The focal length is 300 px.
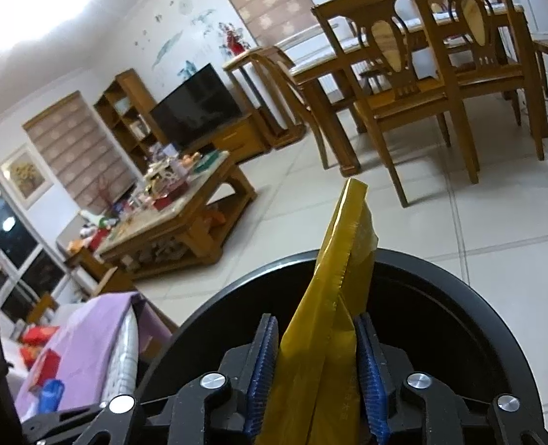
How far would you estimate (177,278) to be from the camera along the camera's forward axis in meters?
2.216

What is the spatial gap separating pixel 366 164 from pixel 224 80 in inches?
90.98

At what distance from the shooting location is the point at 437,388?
2.53 inches

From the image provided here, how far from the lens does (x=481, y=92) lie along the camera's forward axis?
1.124 m

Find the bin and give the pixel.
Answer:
(495, 342)

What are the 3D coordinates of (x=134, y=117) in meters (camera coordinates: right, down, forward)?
(-2.171, -1.635, 4.137)

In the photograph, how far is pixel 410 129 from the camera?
2099mm

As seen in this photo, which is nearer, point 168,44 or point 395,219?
point 395,219

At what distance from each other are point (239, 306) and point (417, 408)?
204mm

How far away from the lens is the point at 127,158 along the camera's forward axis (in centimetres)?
448.9

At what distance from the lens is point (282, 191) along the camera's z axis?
94.52 inches

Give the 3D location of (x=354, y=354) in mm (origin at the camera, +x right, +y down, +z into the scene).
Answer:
(29, 48, 101)

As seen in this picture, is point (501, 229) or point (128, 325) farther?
point (501, 229)

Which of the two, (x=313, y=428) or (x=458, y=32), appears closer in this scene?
(x=313, y=428)

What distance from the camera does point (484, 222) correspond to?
3.630 ft

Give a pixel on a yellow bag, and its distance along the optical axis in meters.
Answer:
(324, 391), 0.095 meters

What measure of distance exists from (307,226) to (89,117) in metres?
4.258

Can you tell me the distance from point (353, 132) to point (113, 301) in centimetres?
252.1

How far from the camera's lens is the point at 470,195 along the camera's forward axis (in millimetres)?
1272
